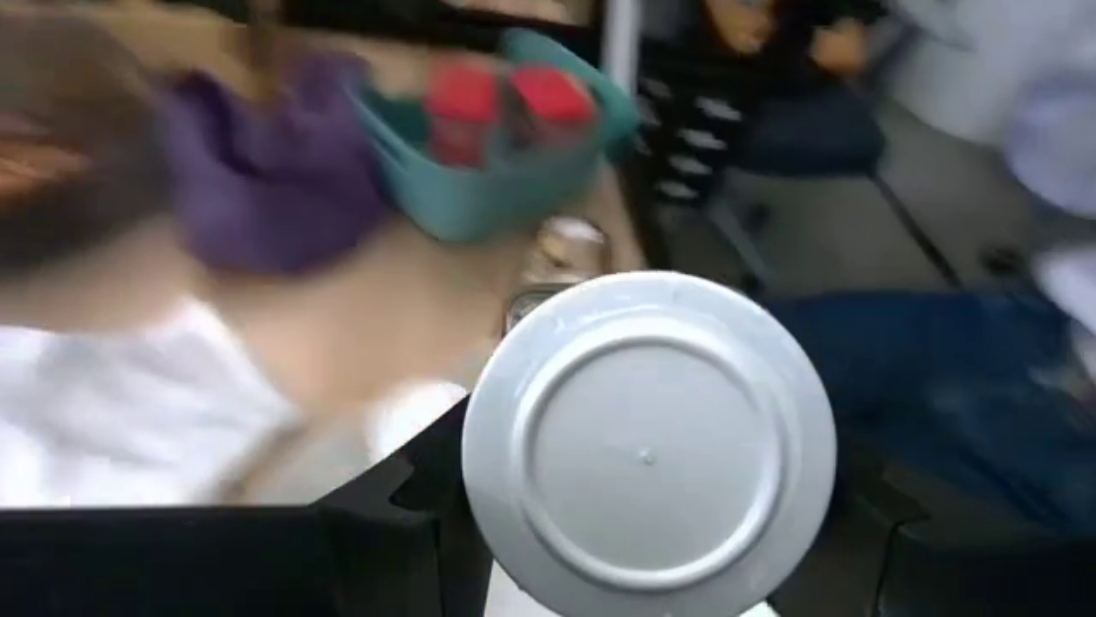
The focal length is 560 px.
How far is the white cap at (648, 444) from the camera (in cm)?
7.0
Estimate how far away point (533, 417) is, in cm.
6.9
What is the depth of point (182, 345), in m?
0.328
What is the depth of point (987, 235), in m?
2.150
